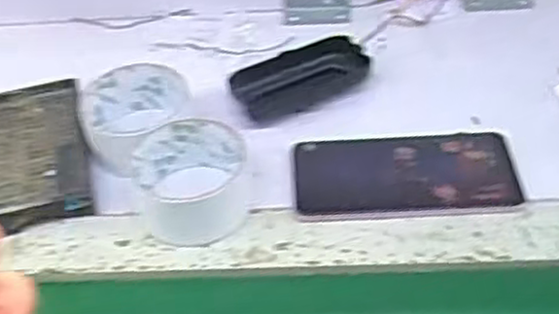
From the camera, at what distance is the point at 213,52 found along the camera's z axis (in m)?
0.64

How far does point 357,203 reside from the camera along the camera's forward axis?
1.698 feet

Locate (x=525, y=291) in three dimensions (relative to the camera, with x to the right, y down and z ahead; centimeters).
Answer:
(17.5, 9.5, 53.9)

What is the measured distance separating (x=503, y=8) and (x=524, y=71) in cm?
8.1

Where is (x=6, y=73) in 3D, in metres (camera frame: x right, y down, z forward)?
(-0.239, -0.073, 0.648)

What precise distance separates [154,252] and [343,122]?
0.18 metres

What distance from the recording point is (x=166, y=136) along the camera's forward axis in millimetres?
531

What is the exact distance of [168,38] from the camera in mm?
667

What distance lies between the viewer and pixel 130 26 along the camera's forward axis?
680mm

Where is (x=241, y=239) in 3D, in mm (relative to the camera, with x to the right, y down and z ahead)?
(-26, 56, 502)

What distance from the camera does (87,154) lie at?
0.55 m

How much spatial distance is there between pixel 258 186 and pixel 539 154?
19.7cm

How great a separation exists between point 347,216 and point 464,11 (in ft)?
0.82

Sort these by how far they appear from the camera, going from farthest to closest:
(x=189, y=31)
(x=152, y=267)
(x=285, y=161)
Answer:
1. (x=189, y=31)
2. (x=285, y=161)
3. (x=152, y=267)

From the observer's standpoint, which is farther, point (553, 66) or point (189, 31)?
point (189, 31)

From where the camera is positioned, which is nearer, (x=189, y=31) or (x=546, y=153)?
(x=546, y=153)

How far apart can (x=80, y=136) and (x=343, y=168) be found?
0.20 metres

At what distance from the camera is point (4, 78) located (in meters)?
0.65

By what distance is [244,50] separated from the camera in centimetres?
64.2

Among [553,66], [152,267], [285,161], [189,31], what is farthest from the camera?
[189,31]

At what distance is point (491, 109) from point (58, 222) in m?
0.33

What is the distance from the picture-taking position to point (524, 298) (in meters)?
0.54

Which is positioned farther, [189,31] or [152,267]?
[189,31]
